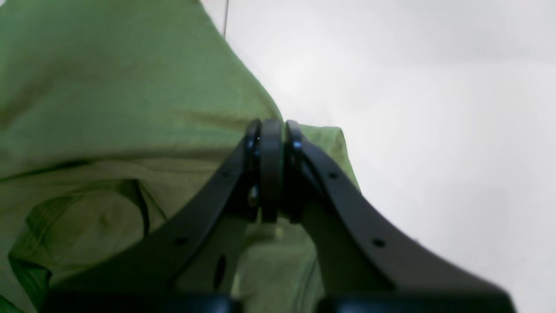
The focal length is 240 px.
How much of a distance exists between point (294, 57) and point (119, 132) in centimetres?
12.3

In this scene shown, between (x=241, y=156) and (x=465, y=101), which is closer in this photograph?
(x=241, y=156)

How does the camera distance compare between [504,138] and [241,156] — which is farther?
[504,138]

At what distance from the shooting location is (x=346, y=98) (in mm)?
155

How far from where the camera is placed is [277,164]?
88 mm

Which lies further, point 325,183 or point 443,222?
point 443,222

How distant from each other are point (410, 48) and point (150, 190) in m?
0.19

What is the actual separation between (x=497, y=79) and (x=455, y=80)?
2.8cm

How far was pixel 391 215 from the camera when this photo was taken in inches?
6.50

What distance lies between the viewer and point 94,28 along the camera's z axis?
146mm

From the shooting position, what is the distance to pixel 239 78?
0.480 ft

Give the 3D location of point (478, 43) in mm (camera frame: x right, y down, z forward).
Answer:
(126, -71, 149)

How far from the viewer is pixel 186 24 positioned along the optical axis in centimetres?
14.4

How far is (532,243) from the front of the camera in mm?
166

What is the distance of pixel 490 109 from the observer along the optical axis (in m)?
0.15

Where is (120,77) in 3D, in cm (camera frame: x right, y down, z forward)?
(-10.1, -5.1, 15.2)

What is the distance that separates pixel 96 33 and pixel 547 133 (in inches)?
11.74

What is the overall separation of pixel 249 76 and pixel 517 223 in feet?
0.69

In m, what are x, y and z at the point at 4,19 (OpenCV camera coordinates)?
(-0.172, -0.086, 0.144)

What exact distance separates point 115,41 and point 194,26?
5.1cm

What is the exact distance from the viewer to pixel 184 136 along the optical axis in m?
0.15
